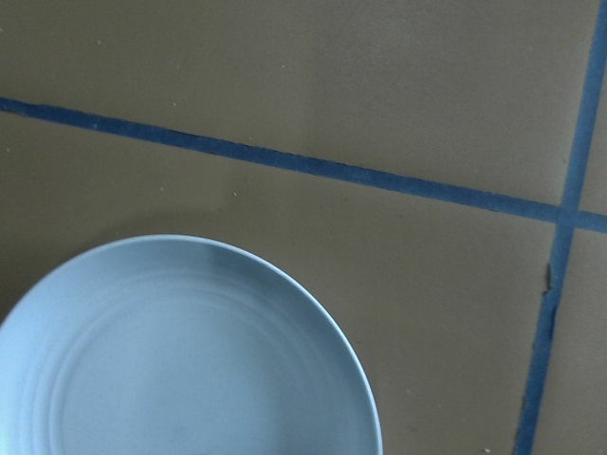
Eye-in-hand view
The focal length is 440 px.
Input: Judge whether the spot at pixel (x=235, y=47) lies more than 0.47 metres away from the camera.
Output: nope
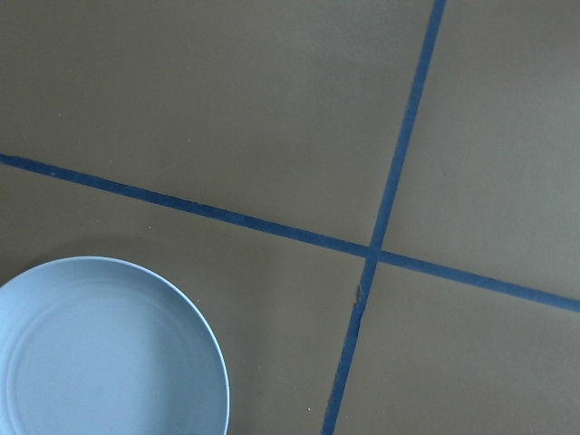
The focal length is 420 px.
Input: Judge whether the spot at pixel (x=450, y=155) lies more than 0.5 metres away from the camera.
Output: nope
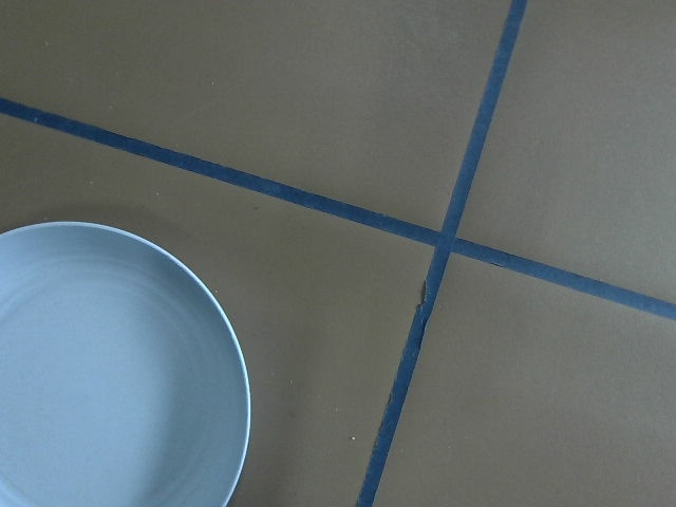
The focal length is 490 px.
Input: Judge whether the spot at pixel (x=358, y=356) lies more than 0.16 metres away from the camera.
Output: yep
